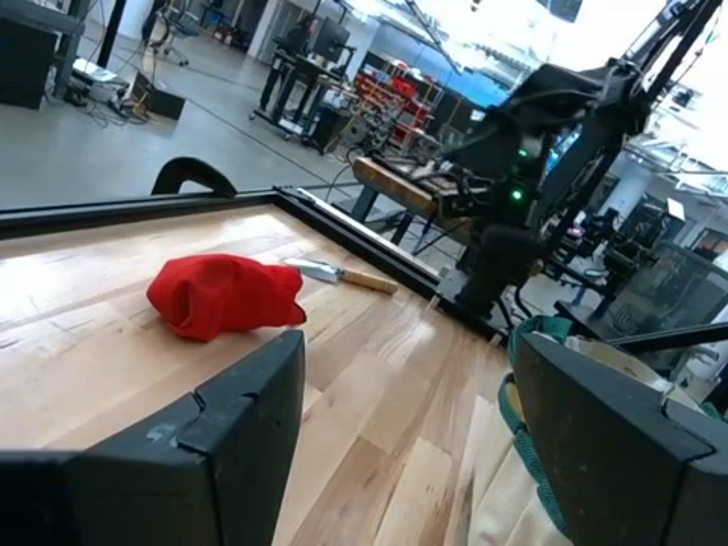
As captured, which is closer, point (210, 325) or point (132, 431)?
point (132, 431)

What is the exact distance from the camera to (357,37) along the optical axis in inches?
178.30

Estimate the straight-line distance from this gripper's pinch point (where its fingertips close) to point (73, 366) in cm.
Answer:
28.5

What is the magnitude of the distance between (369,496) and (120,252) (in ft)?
1.014

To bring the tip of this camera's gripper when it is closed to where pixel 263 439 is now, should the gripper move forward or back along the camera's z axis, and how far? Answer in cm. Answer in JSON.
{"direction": "back", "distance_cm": 3.3}

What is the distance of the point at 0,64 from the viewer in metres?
2.665

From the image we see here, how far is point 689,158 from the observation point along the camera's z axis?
4.073 meters

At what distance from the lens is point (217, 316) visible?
39.1cm

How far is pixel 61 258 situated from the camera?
0.403 metres

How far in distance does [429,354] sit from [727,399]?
0.451m

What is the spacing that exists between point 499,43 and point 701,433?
190.83 inches

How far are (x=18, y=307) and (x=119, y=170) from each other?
273.3 centimetres

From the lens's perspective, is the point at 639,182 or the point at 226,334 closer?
the point at 226,334

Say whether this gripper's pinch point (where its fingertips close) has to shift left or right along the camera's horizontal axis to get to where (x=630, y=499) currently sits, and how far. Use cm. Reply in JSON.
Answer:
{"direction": "right", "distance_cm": 2.6}

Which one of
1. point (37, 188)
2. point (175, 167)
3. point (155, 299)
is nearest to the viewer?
point (155, 299)

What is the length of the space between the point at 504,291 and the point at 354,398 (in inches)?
15.59

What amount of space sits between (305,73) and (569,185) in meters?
4.095

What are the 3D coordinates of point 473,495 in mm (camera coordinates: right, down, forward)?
(86, 175, 383)

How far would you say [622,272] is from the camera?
228.7cm

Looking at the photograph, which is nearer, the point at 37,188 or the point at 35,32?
the point at 37,188

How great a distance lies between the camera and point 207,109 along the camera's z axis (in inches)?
165.36

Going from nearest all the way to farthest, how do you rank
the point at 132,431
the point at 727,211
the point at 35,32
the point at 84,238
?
the point at 132,431 → the point at 84,238 → the point at 35,32 → the point at 727,211

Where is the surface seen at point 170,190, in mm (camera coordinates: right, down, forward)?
(-264, -113, 673)

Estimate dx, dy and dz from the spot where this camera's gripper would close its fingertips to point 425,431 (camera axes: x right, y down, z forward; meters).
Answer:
(0.044, 0.120, 0.323)

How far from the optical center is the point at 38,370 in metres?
0.297

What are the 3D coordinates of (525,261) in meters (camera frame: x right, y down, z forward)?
(0.221, -0.016, 0.671)

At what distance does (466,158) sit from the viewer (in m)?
0.560
